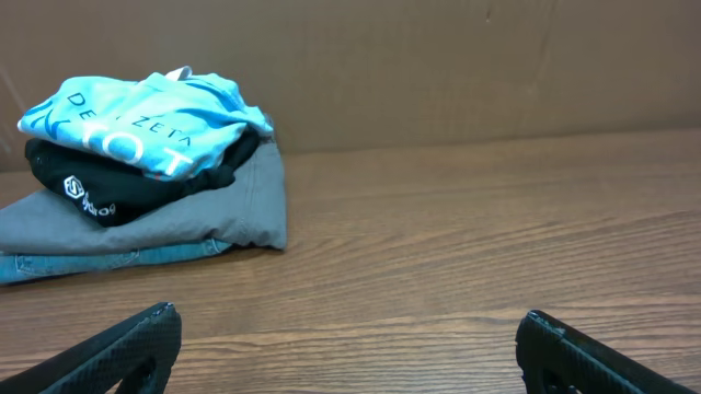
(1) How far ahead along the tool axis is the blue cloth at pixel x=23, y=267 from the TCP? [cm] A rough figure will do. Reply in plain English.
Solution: Moving straight along its axis, the tool tip reaches the level of the blue cloth at pixel x=23, y=267 after 20 cm.
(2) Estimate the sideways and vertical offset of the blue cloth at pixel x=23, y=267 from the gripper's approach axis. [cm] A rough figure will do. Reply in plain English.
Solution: To center the blue cloth at pixel x=23, y=267 on the tool axis, the gripper moves 31 cm left and 13 cm down.
